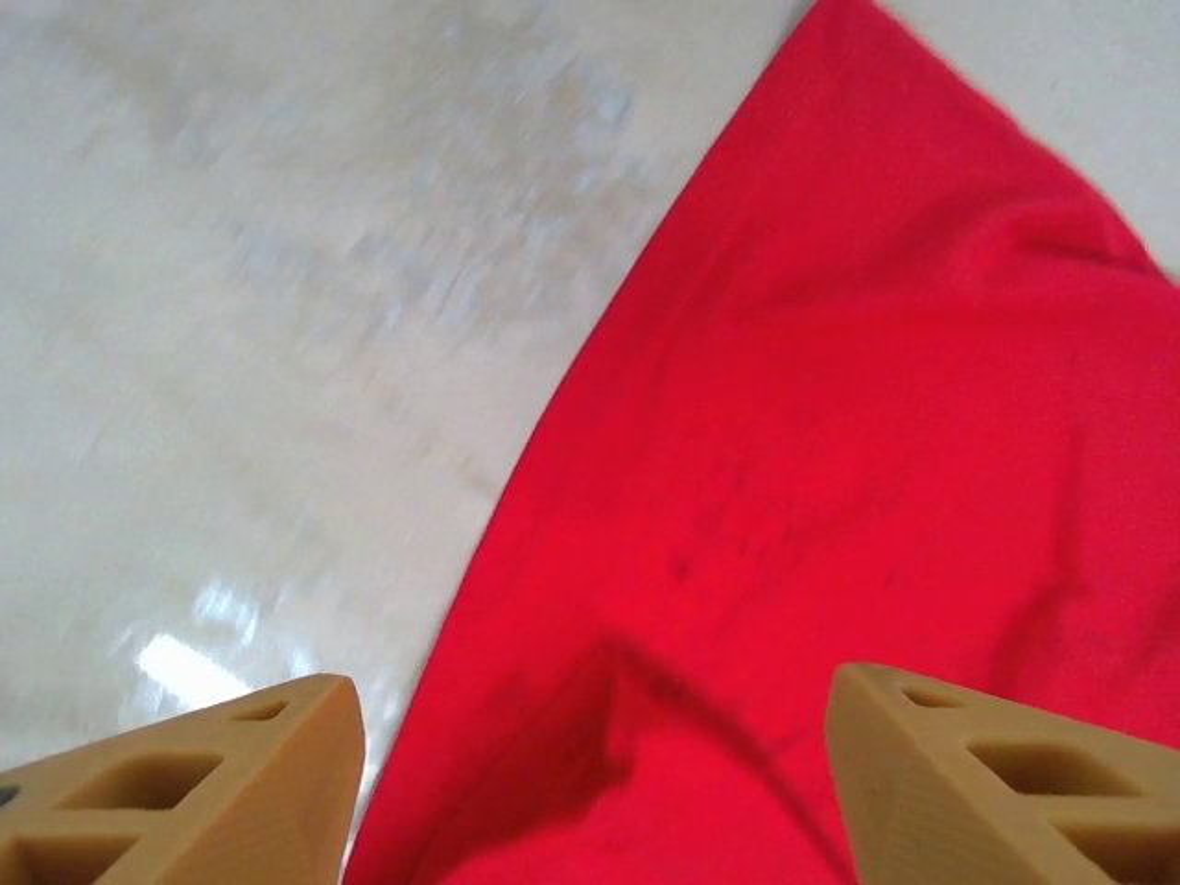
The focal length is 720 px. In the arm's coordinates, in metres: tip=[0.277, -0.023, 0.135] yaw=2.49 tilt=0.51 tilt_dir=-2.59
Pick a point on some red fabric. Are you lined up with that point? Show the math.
Red fabric: at (861, 423)
Spot straight below the gripper: (507, 559)
Gap right in the picture ~ 0.112 m
Gap up in the picture ~ 0.041 m
Picture right, in the arm's axes = (cos(yaw), sin(yaw)) = (cos(2.49), sin(2.49)) = (-0.795, 0.606)
Picture up, in the arm's axes = (-sin(yaw), cos(yaw)) = (-0.606, -0.795)
Move = gap right * picture right + gap up * picture up = 0.112 * (-0.795, 0.606) + 0.041 * (-0.606, -0.795) = (-0.114, 0.035) m
Target = tip + move = (0.277, -0.023) + (-0.114, 0.035) = (0.163, 0.012) m
Distance to move = sqrt((-0.114)**2 + 0.035**2) = 0.119 m
Lined up (within 0.02 m)? 0.119 >= 0.02, so no
